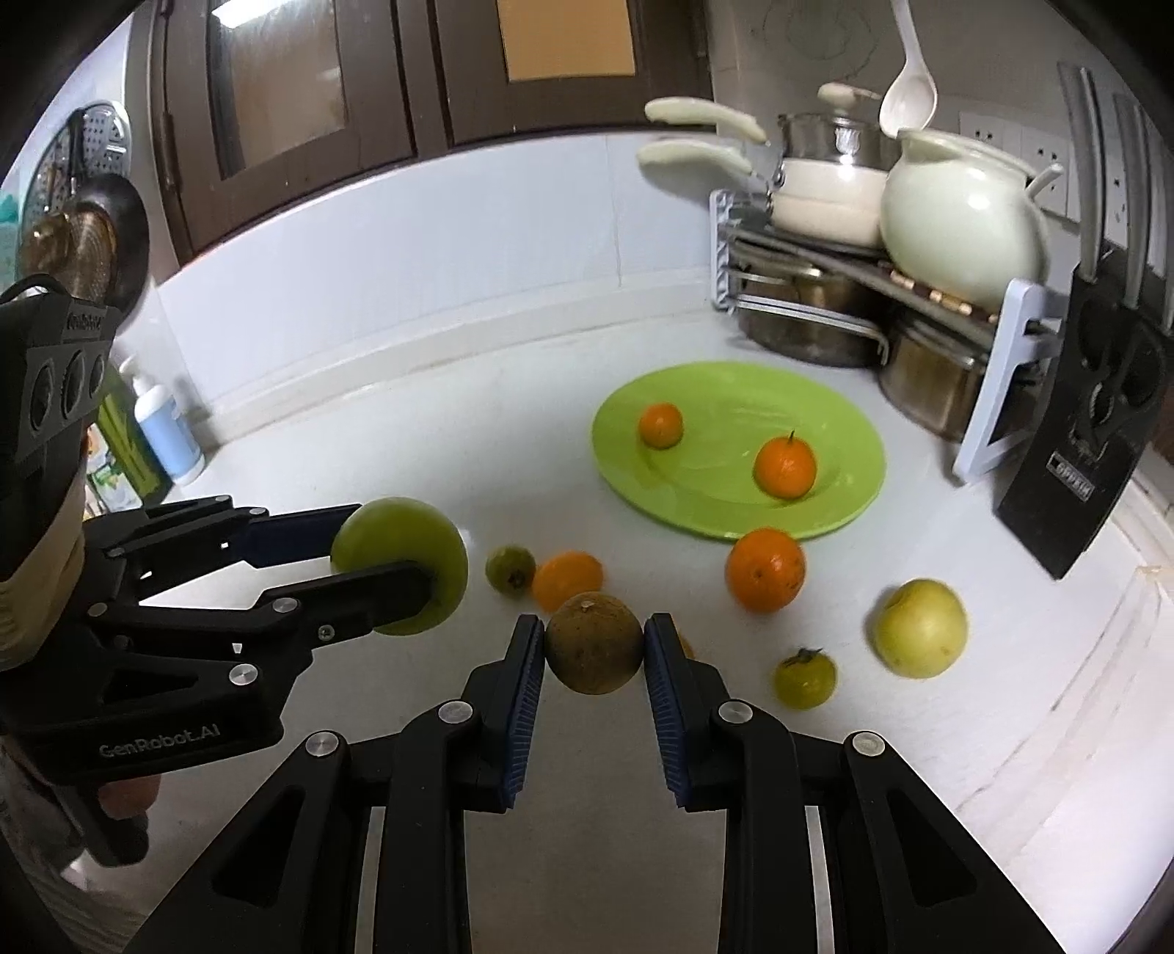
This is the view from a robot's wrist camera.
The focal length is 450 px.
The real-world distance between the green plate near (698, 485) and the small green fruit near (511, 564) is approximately fourteen centimetres.
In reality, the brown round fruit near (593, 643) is three centimetres wide.
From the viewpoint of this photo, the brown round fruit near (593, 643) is eleven centimetres away.
